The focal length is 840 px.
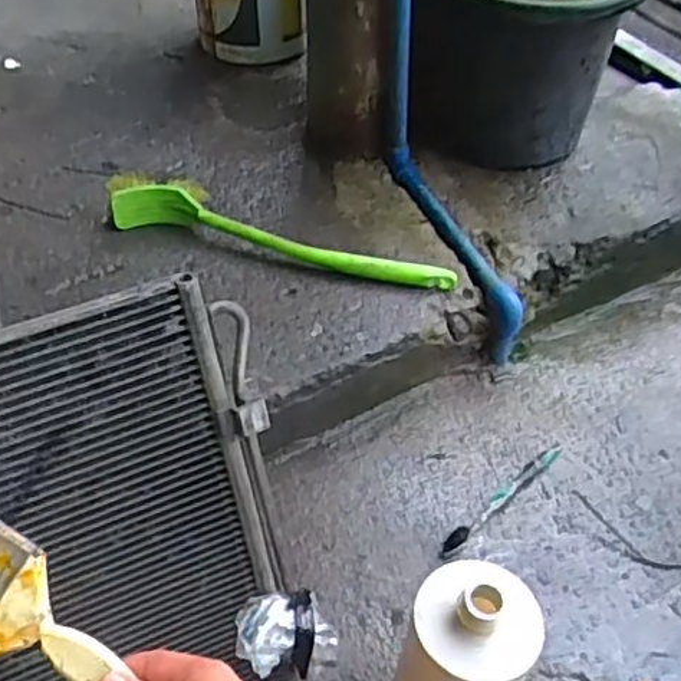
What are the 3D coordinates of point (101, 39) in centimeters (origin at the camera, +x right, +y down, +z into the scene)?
(-35.3, -44.4, 123.6)

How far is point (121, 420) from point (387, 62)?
0.570 metres

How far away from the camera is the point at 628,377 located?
91.3 centimetres

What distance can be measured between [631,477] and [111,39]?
0.945 metres

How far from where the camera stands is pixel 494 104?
94.4cm

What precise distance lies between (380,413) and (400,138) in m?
0.330

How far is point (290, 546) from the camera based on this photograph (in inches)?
30.00

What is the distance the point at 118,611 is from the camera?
0.545 meters

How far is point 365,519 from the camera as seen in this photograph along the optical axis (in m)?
0.787

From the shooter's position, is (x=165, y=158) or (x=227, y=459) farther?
(x=165, y=158)

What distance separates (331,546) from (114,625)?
26.2 cm

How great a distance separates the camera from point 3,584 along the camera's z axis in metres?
0.439

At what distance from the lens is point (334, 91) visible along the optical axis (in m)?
0.951

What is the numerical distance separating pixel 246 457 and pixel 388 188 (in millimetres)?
517

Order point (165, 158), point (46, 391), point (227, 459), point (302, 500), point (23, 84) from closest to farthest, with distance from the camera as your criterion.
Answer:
1. point (46, 391)
2. point (227, 459)
3. point (302, 500)
4. point (165, 158)
5. point (23, 84)

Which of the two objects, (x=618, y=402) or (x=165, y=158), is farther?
(x=165, y=158)

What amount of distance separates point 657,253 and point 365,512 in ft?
1.571

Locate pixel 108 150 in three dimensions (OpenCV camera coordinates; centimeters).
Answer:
(-28.8, -23.6, 103.7)

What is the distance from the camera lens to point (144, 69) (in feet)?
3.871

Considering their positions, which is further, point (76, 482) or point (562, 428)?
point (562, 428)

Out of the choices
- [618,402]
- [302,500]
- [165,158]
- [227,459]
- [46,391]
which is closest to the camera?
[46,391]

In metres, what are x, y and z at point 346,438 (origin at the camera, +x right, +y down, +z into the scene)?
(0.007, 0.101, 0.854)

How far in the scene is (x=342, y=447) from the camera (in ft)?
2.773
